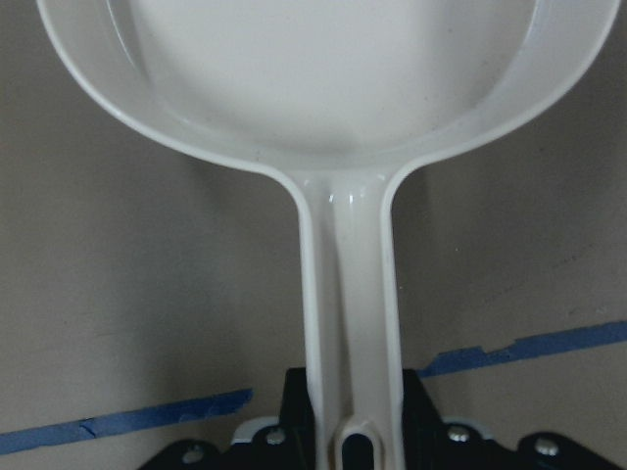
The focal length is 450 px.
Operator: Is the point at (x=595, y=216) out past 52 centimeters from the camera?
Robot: nope
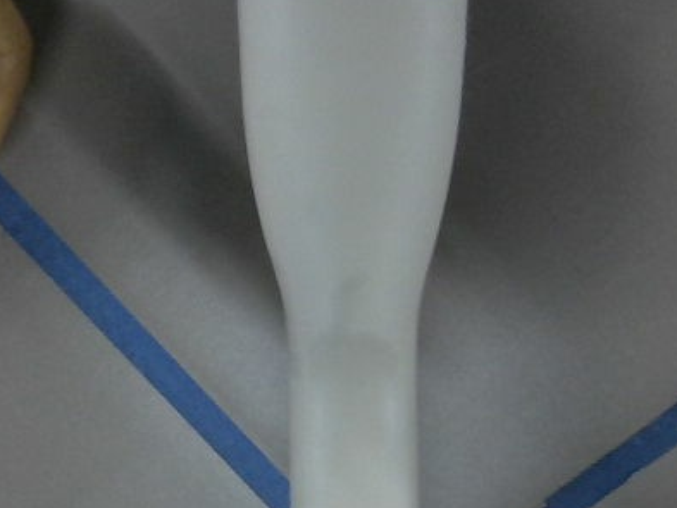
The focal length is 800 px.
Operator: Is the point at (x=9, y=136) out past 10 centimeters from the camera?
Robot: yep
